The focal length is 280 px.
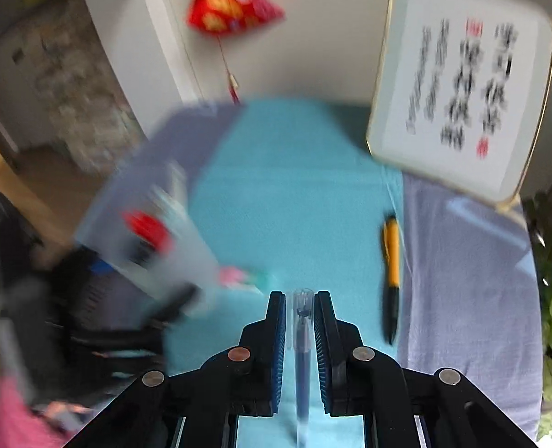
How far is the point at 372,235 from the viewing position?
262 mm

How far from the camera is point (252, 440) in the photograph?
17.1cm

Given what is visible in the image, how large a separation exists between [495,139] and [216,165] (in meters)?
0.34

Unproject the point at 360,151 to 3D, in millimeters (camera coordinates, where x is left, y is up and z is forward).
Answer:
(-105, 92, 336)

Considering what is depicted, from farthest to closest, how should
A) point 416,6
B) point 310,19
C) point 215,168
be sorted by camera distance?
point 310,19, point 215,168, point 416,6

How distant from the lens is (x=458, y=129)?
24.3 cm

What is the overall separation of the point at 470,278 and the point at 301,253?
164mm

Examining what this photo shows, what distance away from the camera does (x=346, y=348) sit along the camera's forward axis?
0.266 feet

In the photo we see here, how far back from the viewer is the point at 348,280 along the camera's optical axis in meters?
0.24

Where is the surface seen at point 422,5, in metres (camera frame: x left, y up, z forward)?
(-0.150, 0.237, 0.203)

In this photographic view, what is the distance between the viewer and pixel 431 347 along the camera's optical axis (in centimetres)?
18.7

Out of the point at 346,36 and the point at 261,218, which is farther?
the point at 346,36

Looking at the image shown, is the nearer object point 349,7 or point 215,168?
point 215,168

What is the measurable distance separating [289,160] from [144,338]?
264 mm

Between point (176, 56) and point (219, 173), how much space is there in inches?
19.65

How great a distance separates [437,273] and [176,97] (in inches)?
29.37

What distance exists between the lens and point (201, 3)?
38.3cm

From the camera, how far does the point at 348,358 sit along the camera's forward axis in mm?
75

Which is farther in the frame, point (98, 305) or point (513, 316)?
point (98, 305)

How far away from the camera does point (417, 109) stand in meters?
0.26

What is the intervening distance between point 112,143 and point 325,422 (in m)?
1.36

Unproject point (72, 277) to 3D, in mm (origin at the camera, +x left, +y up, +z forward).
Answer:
(171, -43, 187)

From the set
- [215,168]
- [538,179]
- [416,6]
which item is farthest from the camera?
[538,179]
